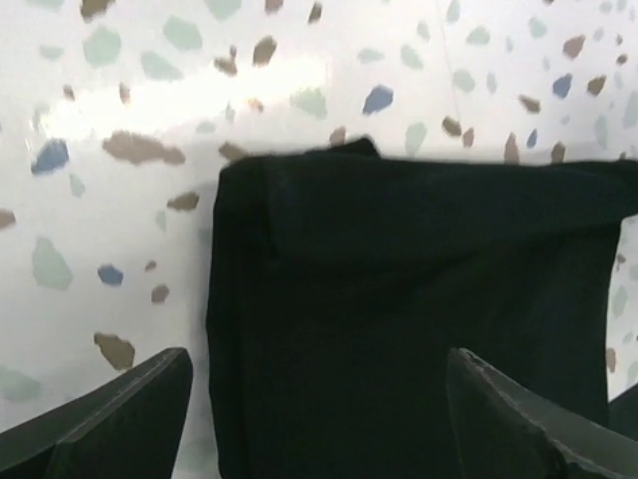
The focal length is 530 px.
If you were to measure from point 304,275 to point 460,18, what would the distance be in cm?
16.7

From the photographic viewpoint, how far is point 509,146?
30.2 cm

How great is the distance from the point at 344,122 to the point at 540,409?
0.611ft

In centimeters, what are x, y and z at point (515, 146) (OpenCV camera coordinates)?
(11.5, -5.4, 30.5)

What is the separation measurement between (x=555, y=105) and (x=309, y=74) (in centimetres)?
16.4

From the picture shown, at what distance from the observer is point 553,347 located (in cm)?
29.0

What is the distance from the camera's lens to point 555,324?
0.289 metres

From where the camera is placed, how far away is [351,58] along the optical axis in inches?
10.07

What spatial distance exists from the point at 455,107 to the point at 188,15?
0.466 feet

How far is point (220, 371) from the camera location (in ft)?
0.723

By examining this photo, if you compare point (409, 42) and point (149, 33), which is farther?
point (409, 42)

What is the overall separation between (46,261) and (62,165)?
37mm

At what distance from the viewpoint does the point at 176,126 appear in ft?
0.728

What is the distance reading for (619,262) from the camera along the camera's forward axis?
1.153ft

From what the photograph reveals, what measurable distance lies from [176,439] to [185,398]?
12mm

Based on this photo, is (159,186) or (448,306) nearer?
(159,186)

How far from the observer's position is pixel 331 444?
0.754 feet

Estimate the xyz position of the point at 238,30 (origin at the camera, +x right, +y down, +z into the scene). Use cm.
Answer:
(-3.4, -8.9, 23.2)

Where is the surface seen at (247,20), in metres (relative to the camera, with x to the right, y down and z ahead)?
(-0.031, -0.094, 0.233)

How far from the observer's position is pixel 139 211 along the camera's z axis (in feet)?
0.711

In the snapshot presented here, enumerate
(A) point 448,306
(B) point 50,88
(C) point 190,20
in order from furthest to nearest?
(A) point 448,306, (C) point 190,20, (B) point 50,88

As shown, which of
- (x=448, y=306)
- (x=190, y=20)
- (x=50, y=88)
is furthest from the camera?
(x=448, y=306)
